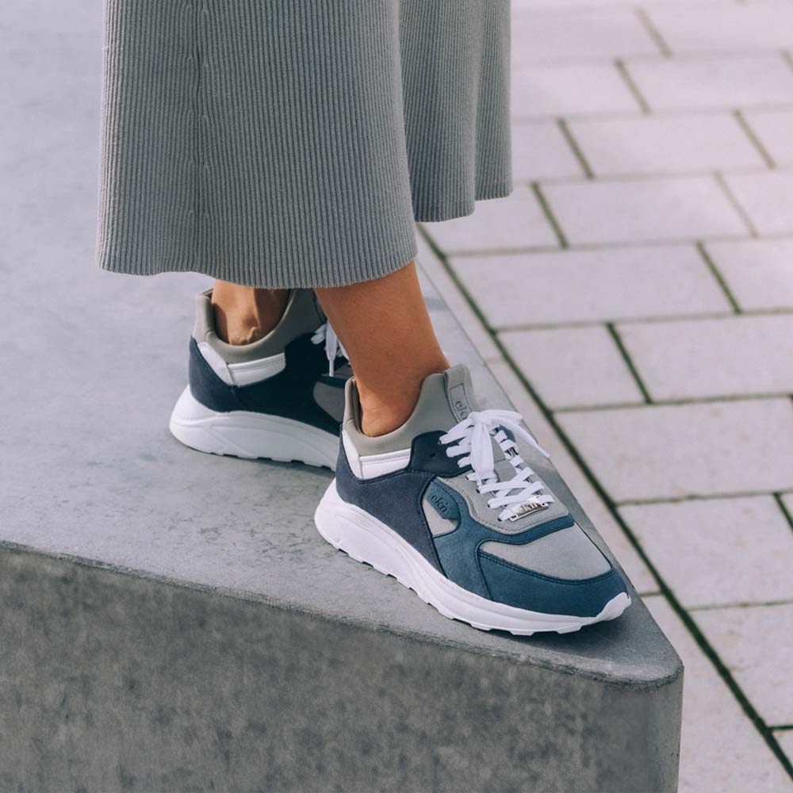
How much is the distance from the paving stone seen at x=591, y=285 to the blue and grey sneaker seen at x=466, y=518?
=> 0.87 m.
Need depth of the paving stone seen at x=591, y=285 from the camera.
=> 2.30 m.
